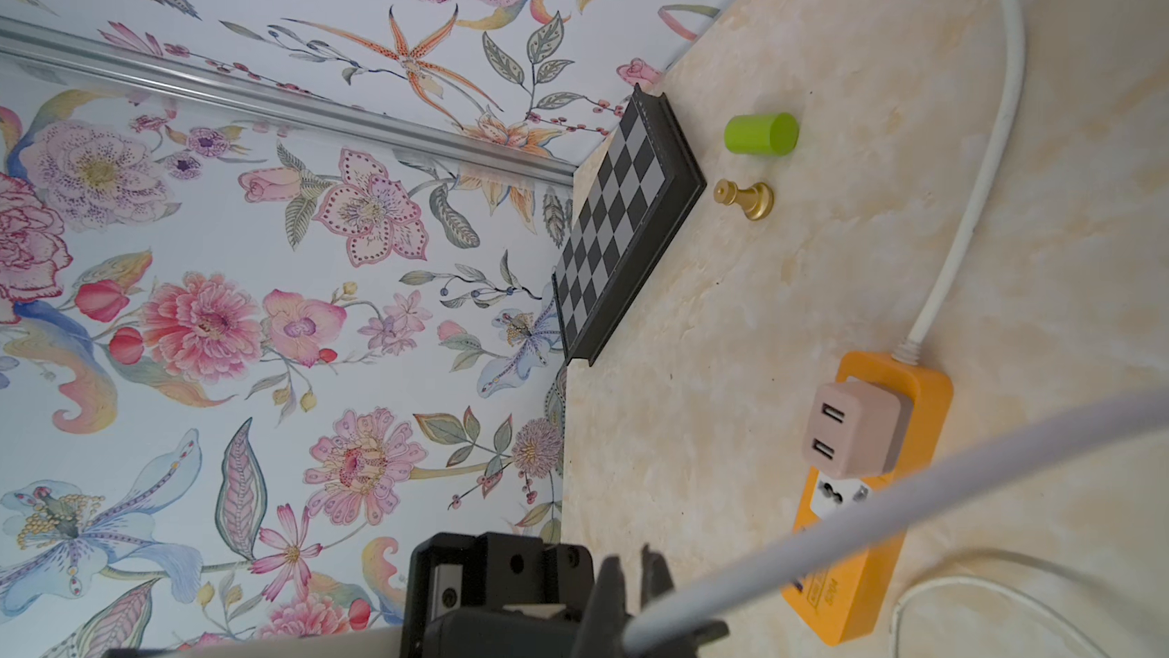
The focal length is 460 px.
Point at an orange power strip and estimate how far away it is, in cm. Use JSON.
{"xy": [863, 592], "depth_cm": 26.2}
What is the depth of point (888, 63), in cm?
29.8
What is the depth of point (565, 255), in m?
0.70
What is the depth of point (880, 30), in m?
0.30
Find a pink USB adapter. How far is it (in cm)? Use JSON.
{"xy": [857, 425], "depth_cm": 21.8}
